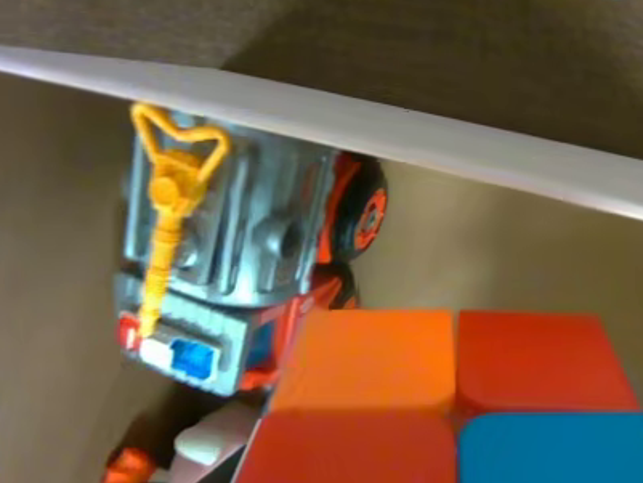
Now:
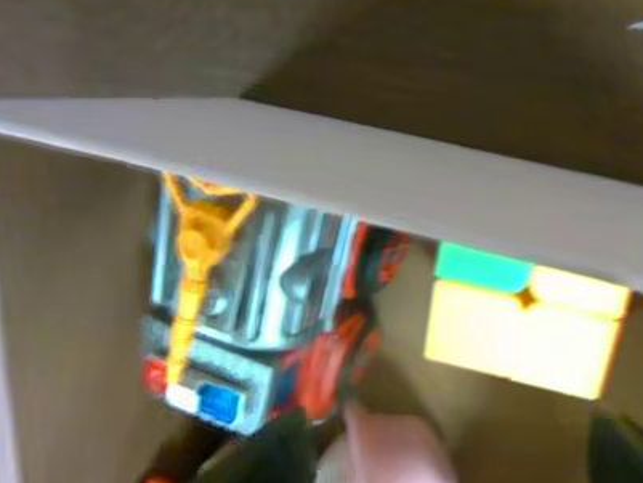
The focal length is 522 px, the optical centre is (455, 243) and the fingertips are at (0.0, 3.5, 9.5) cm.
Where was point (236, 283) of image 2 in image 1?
[209, 235]
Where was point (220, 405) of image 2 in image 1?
[194, 360]
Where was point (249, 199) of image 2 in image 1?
[221, 145]
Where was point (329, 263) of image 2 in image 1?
[304, 218]
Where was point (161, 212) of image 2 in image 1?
[134, 164]
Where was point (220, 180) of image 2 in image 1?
[190, 108]
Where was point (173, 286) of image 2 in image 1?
[146, 239]
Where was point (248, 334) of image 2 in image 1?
[221, 287]
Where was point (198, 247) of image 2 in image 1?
[170, 195]
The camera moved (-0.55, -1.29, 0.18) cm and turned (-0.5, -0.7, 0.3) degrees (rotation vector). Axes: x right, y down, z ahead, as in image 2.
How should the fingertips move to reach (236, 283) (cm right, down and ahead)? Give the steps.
Same point in image 1: (209, 235)
Lens distortion: small
Corrected for the turn = (209, 235) rotated by (0.5, 0.7, -0.3) degrees = (217, 232)
Disparity in y = 232 - 283 = -51 px
Pixels from centre = 232 - 243 = -11 px
Depth = (focal length * move down - pixels from centre * move ahead) / disparity = (522 * (-1.29) - (-11) * 0.18) / (-51) = (-673.38 - (-1.98)) / (-51) = -671.4 / (-51) = 13.2 cm
Right of the camera = (x - centre x) * depth / focal length = (236 - 455) * 13.2 / 522 = -5.5 cm
Down from the camera = (y - centre y) * depth / focal length = (283 - 243) * 13.2 / 522 = 1.0 cm
Offset = (right, down, depth) - fingertips = (-5.5, 1.0, 13.2) - (0.0, 3.5, 9.5) = (-5.5, -2.5, 3.7) cm
Between the fingers? no
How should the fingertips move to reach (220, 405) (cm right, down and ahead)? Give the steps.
Same point in image 1: (194, 360)
Lens distortion: small
Corrected for the turn = (194, 360) rotated by (0.5, 0.7, -0.3) degrees = (203, 356)
Disparity in y = 356 - 405 = -49 px
Pixels from centre = 356 - 243 = 113 px
Depth = (focal length * move down - pixels from centre * move ahead) / disparity = (522 * (-1.29) - 113 * 0.18) / (-49) = (-673.38 - 20.34) / (-49) = -693.72 / (-49) = 14.2 cm
Right of the camera = (x - centre x) * depth / focal length = (220 - 455) * 14.2 / 522 = -6.4 cm
Down from the camera = (y - centre y) * depth / focal length = (405 - 243) * 14.2 / 522 = 4.4 cm
Offset = (right, down, depth) - fingertips = (-6.4, 4.4, 14.2) - (0.0, 3.5, 9.5) = (-6.4, 0.9, 4.7) cm
Between the fingers? no
